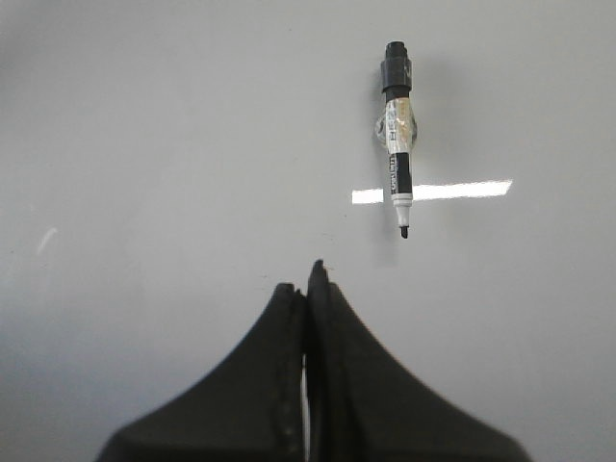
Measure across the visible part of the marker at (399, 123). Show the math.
Actual size ≈ 13.7 cm
Opposite edges: (395, 41), (405, 237)
Size in the image = √((405 - 395)² + (237 - 41)²) = 196 px
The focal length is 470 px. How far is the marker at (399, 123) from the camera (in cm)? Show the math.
Depth = focal length · actual size / size in the image = 470 · 13.7 / 196 = 32.9 cm
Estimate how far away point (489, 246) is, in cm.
34.4
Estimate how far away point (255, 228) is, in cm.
35.2
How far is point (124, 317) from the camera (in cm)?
35.3
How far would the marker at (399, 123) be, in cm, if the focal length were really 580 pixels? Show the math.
Depth = focal length · actual size / size in the image = 580 · 13.7 / 196 = 40.5 cm
